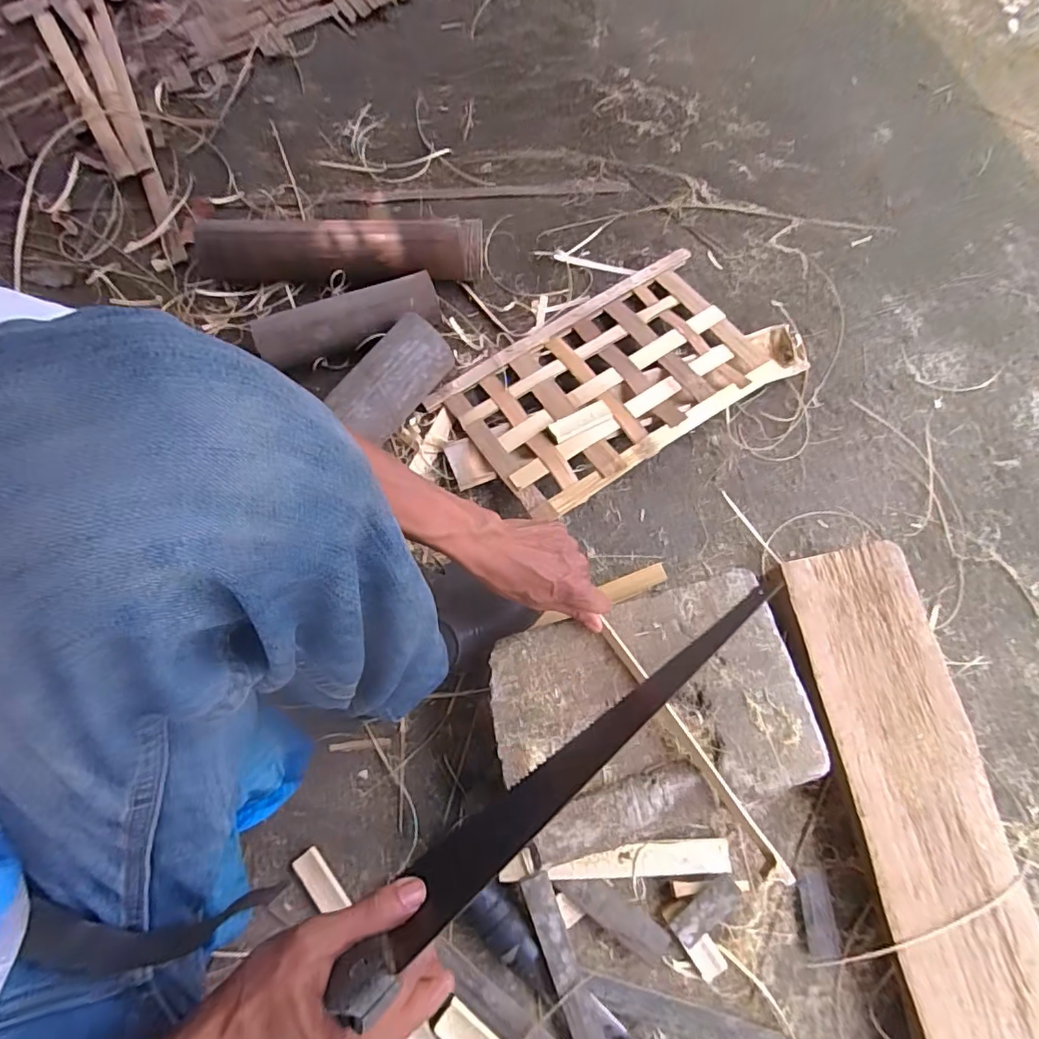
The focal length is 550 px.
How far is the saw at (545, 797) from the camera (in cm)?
37.0
